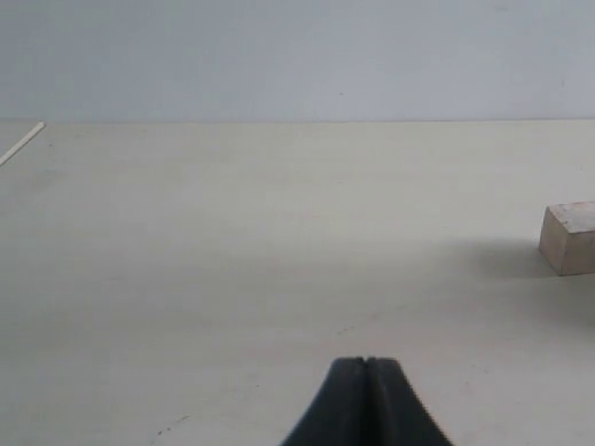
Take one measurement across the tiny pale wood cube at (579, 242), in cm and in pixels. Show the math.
True size ≈ 5.5 cm
Edges: (579, 202), (579, 273)
Size in pixels = 273 − 202 = 71 px
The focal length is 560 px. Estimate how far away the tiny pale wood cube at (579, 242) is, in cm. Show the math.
Depth = focal length × true size / size in pixels = 560 × 5.5 / 71 = 43.4 cm
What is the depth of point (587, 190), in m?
0.53
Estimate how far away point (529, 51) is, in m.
0.62
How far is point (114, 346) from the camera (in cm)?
37.3
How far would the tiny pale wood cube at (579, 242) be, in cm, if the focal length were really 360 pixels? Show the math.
Depth = focal length × true size / size in pixels = 360 × 5.5 / 71 = 27.9 cm
